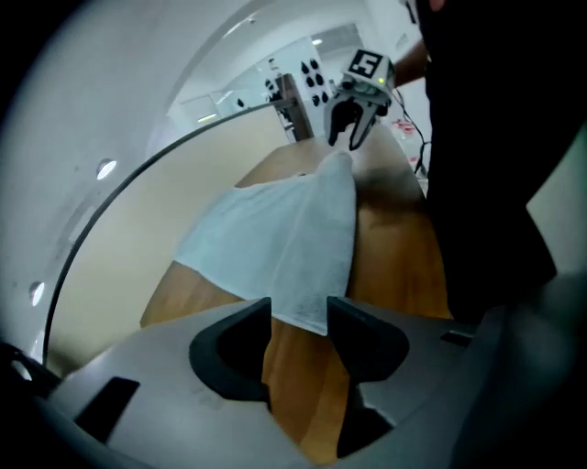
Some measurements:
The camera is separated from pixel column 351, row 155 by 35.3 centimetres.
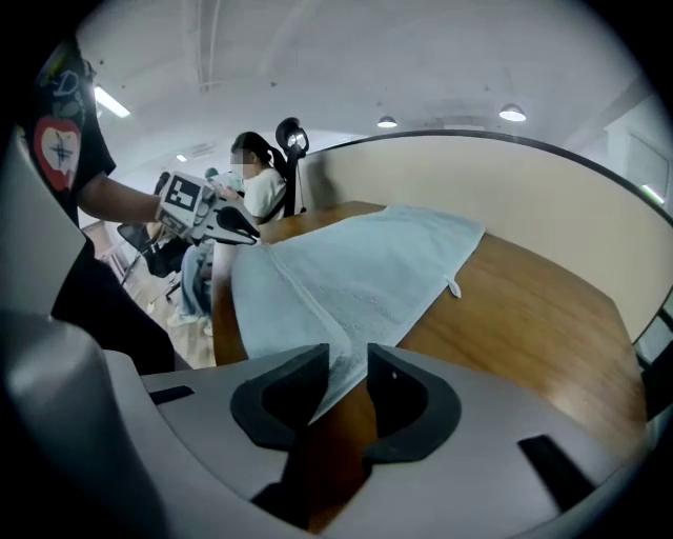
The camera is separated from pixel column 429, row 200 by 45.8 centimetres.
